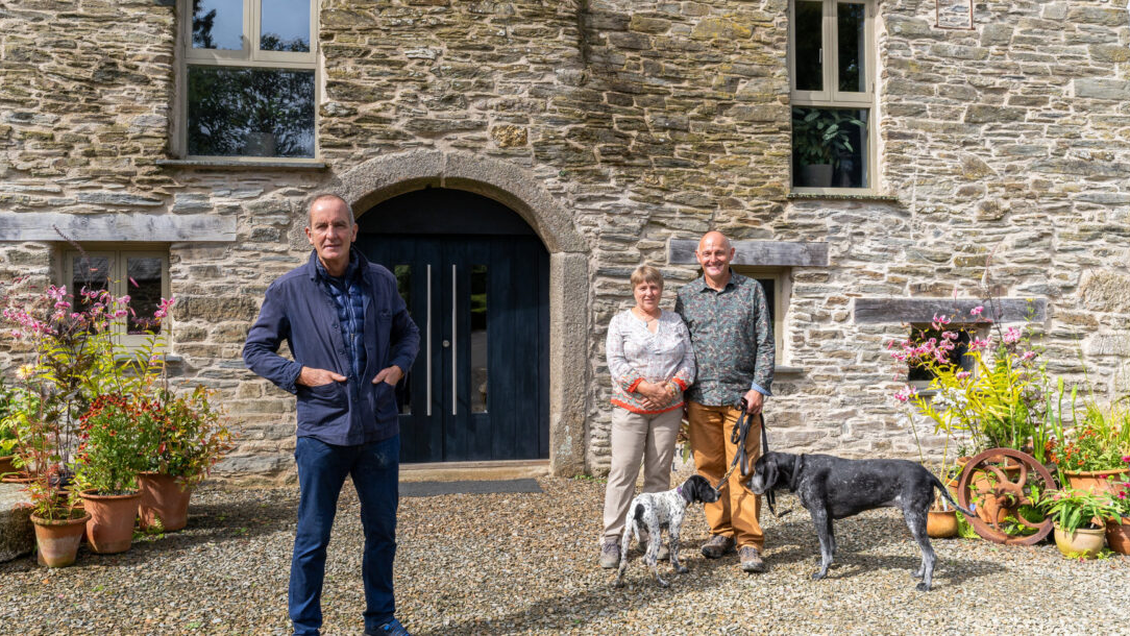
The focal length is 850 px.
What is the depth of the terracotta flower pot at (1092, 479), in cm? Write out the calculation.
Edges: (1063, 473), (1129, 470)
Actual span ≈ 37.3 cm
Span in pixels = √((1129 − 1063)² + (473 − 470)²) = 66 px
Depth = focal length × actual span / span in pixels = 850 × 37.3 / 66 = 480.4 cm
